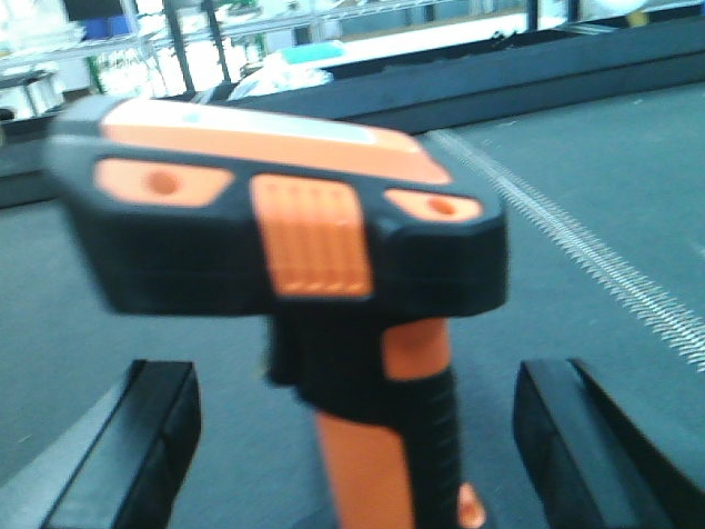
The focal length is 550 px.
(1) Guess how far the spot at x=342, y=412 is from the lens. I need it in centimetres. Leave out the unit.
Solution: 15.5
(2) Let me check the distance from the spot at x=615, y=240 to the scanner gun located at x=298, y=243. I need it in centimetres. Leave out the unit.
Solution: 36.5
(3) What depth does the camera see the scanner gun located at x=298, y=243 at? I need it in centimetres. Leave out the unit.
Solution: 11.5
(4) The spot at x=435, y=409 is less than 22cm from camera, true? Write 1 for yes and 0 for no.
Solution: 1
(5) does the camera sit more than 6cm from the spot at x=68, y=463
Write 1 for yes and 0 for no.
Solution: 1
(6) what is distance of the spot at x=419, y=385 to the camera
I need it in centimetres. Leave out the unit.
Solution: 15.4
